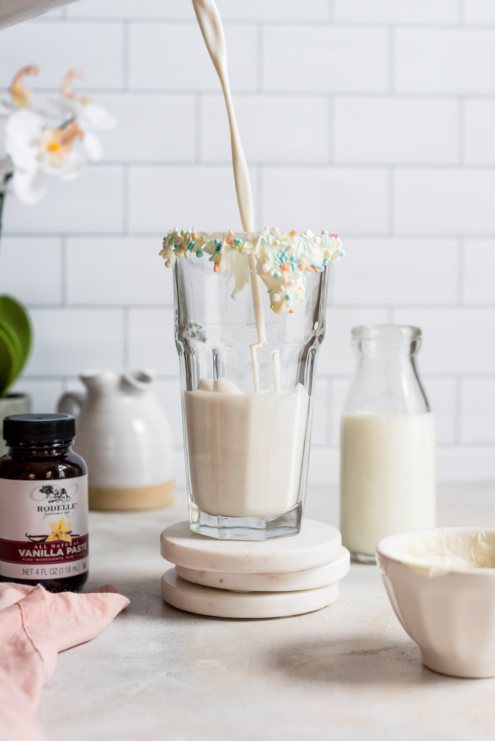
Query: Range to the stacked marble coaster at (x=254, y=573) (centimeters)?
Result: 60
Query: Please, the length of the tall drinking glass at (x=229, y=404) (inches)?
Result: 6
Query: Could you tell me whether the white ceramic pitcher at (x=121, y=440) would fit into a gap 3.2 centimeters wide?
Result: No
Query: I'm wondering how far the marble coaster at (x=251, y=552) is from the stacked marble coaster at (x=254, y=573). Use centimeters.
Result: 1
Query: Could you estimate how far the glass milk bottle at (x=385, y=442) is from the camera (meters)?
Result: 0.71
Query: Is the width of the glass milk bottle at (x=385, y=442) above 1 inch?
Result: Yes
